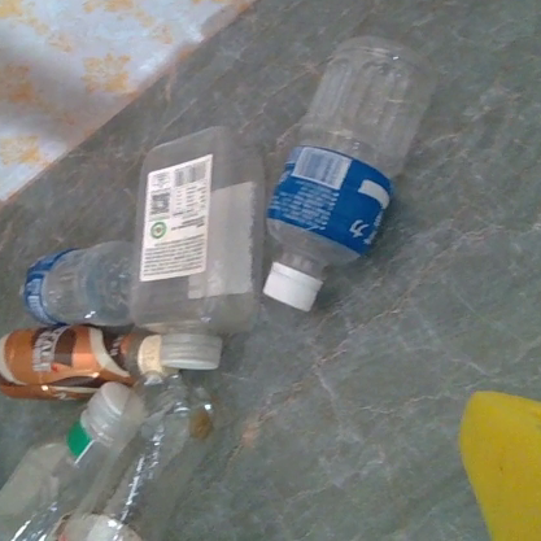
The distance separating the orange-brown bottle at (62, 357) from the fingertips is 0.314 meters.
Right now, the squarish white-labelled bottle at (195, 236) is 0.247 meters from the gripper tips.
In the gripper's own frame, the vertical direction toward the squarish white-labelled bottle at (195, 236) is down.
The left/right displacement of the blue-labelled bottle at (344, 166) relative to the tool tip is 0.075 meters right.
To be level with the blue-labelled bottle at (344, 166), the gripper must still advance 0.193 meters.
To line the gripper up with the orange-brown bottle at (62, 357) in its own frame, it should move 0.108 meters left and 0.184 meters down.
